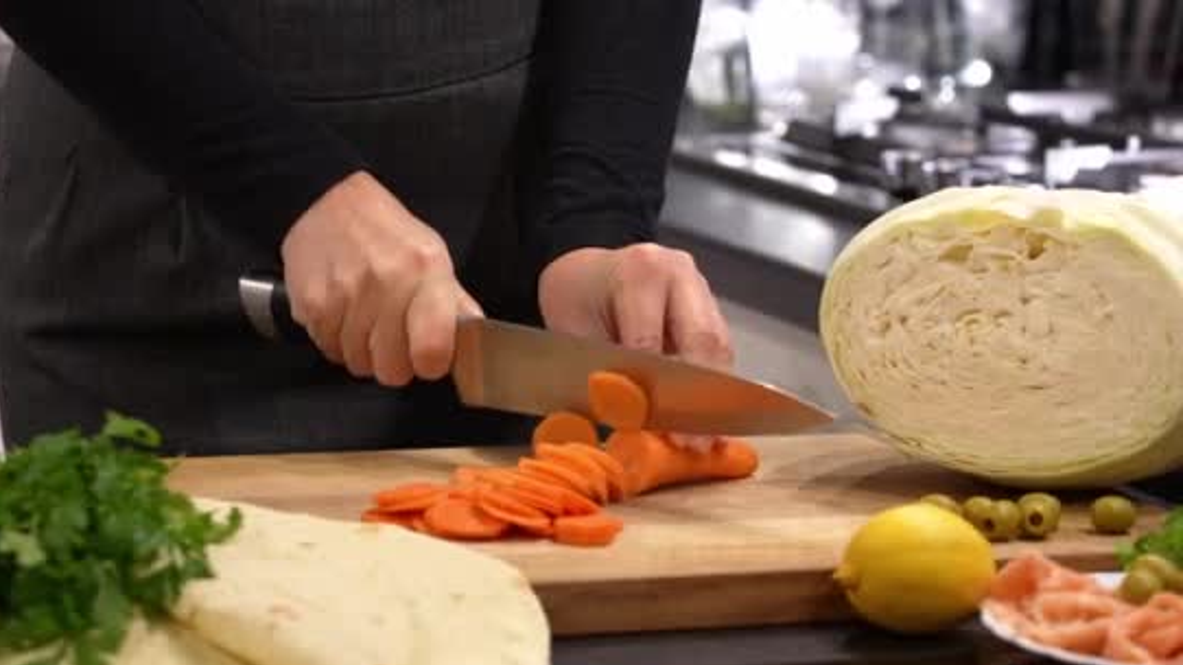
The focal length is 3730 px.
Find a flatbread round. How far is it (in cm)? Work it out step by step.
Location: (372, 596)
Endpoints: (197, 582), (547, 652)
Apparent span = sqrt((547 - 197)^2 + (652 - 582)^2) = 357 px
Physical span: about 16.7 cm
Distance from the camera = focal length * physical span / apparent span = 3730 * 16.7 / 357 = 174.5 cm
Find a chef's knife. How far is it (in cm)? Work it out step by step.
Location: (565, 372)
Endpoints: (246, 307), (832, 421)
Apparent span = sqrt((832 - 246)^2 + (421 - 307)^2) = 597 px
Physical span: about 33.0 cm
Distance from the camera = focal length * physical span / apparent span = 3730 * 33.0 / 597 = 206.2 cm
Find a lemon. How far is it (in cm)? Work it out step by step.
Location: (917, 569)
Endpoints: (834, 574), (996, 565)
Apparent span = sqrt((996 - 834)^2 + (574 - 565)^2) = 162 px
Physical span: about 8.0 cm
Distance from the camera = focal length * physical span / apparent span = 3730 * 8.0 / 162 = 184.2 cm
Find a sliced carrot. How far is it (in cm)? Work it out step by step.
Location: (676, 460)
Endpoints: (606, 449), (757, 464)
Apparent span = sqrt((757 - 606)^2 + (464 - 449)^2) = 152 px
Physical span: about 8.3 cm
Distance from the camera = focal length * physical span / apparent span = 3730 * 8.3 / 152 = 203.7 cm
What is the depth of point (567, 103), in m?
2.278
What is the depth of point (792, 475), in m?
2.113
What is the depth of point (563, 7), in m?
2.304
